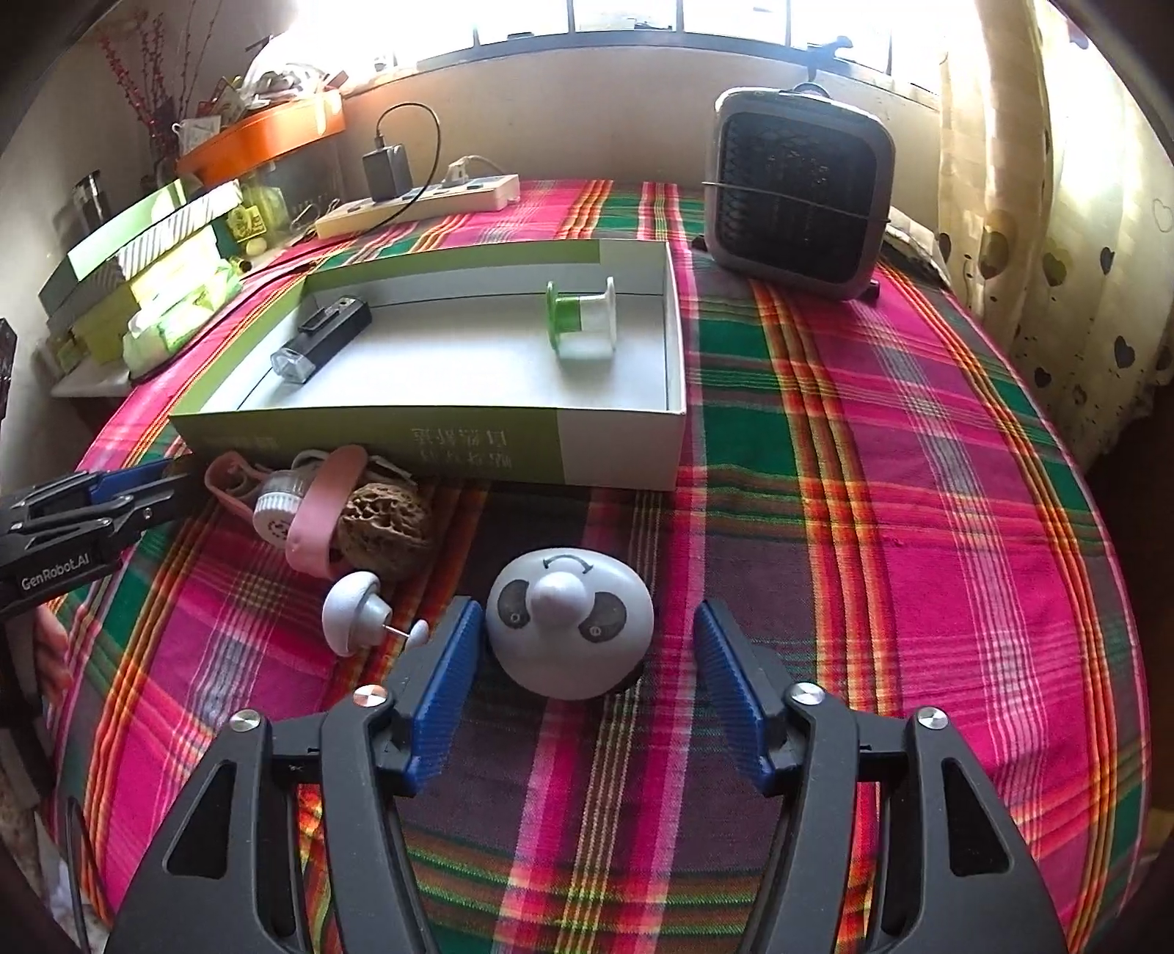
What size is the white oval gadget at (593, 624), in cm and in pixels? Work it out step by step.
Actual size ≈ 4.2 cm
Opposite edges: (486, 624), (653, 624)
Size in the image = 653 - 486 = 167 px
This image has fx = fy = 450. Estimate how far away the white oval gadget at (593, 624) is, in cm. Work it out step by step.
Distance from the camera = focal length × actual size / size in the image = 450 × 4.2 / 167 = 11.3 cm
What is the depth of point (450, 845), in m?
0.09
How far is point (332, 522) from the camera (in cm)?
12.6
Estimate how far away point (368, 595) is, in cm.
11.3
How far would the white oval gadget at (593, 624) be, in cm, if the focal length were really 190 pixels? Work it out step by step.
Distance from the camera = focal length × actual size / size in the image = 190 × 4.2 / 167 = 4.8 cm
